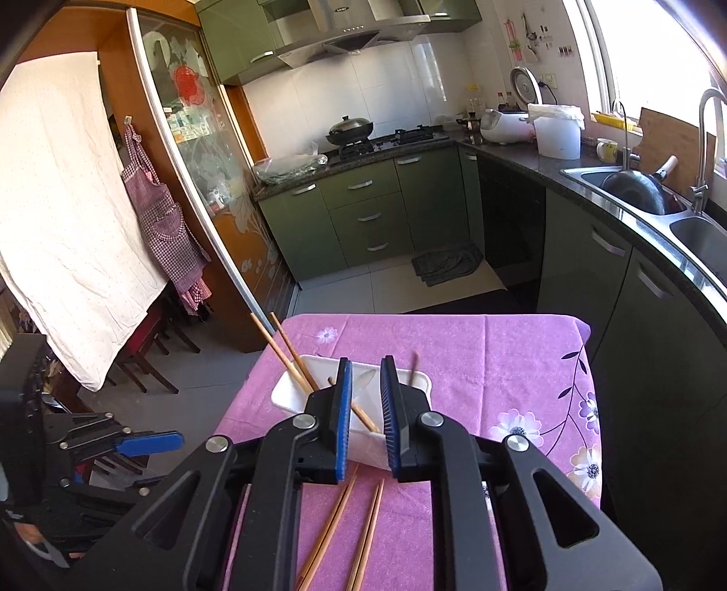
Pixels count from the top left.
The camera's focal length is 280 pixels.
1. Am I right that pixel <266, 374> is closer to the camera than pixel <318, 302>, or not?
Yes.
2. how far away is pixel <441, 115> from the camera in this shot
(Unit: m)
Roughly 1.73 metres from the viewpoint.
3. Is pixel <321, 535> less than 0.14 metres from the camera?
No.
